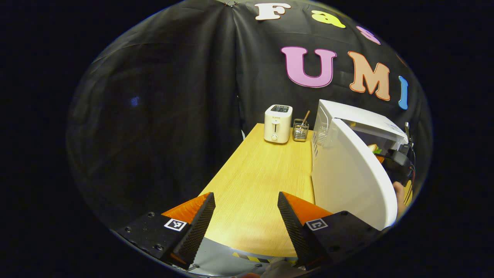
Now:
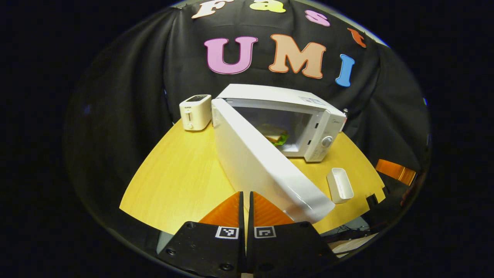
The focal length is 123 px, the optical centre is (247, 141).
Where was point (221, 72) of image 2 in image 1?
[302, 84]
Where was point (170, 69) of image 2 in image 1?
[245, 72]
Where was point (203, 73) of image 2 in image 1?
[280, 81]
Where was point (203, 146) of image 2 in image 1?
[291, 161]
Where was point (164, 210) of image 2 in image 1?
[250, 231]
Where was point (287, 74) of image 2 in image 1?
[363, 94]
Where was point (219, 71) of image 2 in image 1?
[300, 83]
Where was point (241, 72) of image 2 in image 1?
[322, 87]
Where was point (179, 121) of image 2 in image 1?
[256, 130]
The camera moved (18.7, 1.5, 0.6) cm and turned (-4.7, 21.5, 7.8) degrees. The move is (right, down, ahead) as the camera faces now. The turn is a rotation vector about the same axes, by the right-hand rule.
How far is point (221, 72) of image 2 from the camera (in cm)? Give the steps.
Match in image 1: (302, 84)
Lens distortion: too large to triangulate
Depth by eye ≈ 62.9 cm
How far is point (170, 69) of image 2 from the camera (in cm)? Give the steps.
Match in image 1: (245, 72)
Lens distortion: too large to triangulate
Depth by eye ≈ 55.7 cm
